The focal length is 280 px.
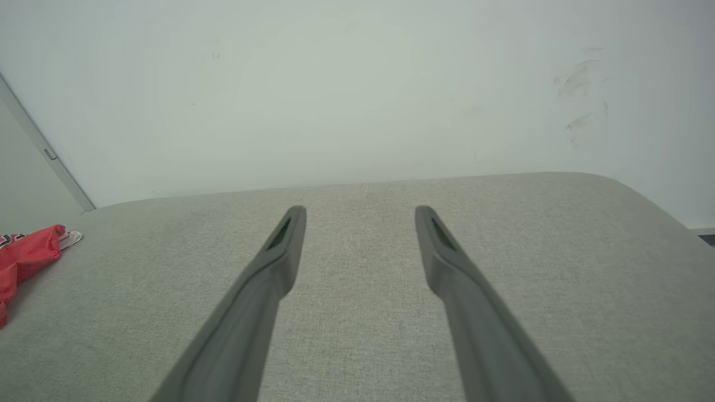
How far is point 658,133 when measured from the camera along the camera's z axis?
543 millimetres

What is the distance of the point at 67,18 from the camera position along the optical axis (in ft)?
1.92

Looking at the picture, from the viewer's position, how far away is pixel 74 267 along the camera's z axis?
39.3 centimetres

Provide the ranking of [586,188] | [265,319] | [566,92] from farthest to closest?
[566,92] > [586,188] > [265,319]

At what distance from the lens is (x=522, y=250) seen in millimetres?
297

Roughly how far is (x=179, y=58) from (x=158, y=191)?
0.41 metres

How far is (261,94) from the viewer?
61.9cm

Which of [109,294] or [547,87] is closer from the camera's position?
[109,294]

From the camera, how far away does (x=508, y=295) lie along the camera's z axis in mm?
254

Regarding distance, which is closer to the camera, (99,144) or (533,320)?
(533,320)

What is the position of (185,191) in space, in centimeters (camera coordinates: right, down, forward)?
(-50.2, -1.8, 79.5)

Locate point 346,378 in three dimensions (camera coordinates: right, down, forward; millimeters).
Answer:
(-8, 145, 214)

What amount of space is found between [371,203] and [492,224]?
170 mm

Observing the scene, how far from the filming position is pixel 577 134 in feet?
1.87

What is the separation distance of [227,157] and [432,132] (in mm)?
521

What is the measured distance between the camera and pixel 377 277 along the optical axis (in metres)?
0.29

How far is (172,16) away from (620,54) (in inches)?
35.48

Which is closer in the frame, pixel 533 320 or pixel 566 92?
pixel 533 320

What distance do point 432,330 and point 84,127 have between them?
101.4 cm

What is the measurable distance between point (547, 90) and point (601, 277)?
430 millimetres

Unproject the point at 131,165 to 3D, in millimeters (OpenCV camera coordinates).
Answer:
(-657, -92, 778)

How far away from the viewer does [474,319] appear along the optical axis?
6.3 centimetres

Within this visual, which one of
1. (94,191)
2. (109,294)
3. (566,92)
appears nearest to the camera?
(109,294)
